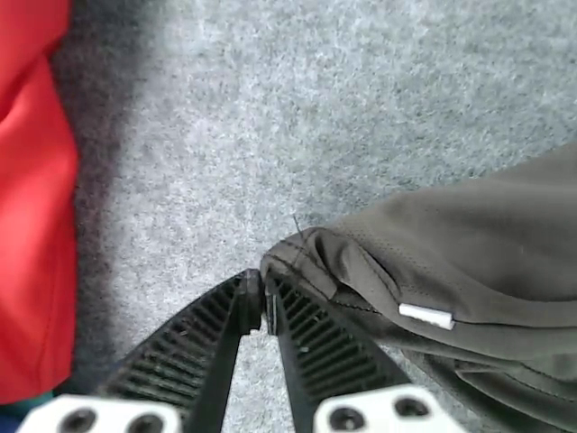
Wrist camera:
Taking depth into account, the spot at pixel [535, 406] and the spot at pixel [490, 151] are 97 mm apart.
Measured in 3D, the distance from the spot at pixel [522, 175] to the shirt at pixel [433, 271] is 44 mm.
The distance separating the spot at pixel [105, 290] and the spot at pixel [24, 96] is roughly 86 mm.
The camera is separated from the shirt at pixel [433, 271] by 144 mm.
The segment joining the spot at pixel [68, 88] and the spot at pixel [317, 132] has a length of 93 mm.
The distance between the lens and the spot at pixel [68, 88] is 151 mm.
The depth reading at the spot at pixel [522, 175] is 140 mm.
